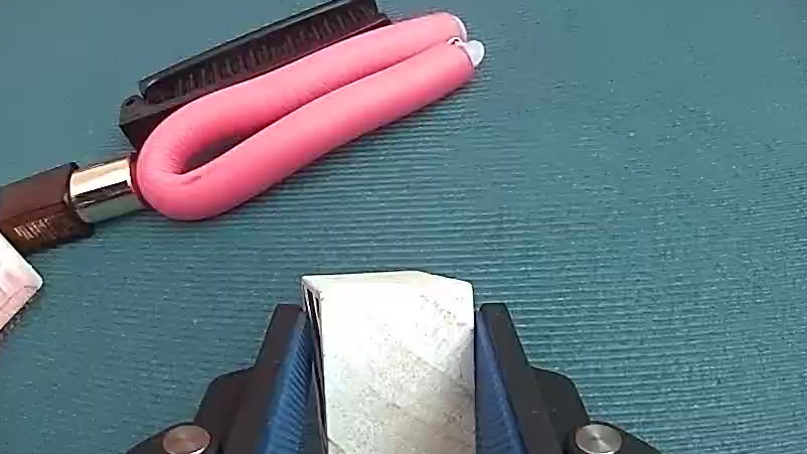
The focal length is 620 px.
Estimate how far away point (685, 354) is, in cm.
12.2
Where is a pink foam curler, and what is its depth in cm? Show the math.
Pixel: (341, 94)
Endpoints: (139, 193), (461, 23)
Apparent span = sqrt((461 - 139)^2 + (193 - 23)^2) = 364 px
Actual span: about 11.6 cm
Distance from the camera = focal length * actual span / apparent span = 620 * 11.6 / 364 = 19.8 cm
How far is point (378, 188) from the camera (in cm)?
17.8
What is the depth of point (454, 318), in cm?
11.1
